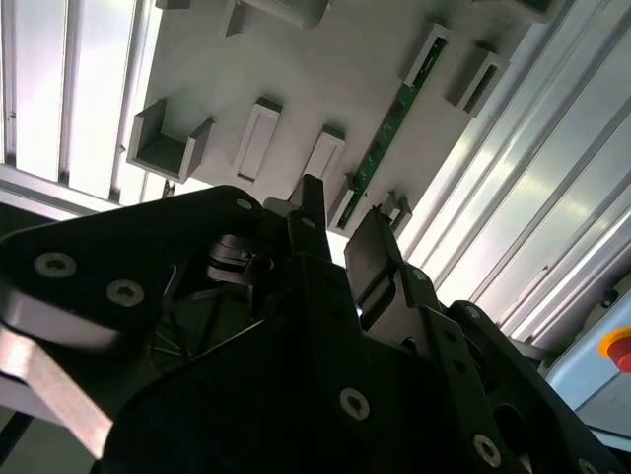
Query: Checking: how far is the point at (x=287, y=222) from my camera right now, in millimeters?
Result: 114
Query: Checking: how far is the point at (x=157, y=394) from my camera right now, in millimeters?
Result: 58
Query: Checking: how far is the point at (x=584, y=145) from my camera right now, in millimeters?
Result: 277
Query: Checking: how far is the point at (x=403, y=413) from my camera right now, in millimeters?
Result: 74
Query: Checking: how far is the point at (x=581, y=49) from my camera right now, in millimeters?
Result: 245
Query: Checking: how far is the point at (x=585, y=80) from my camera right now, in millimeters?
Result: 254
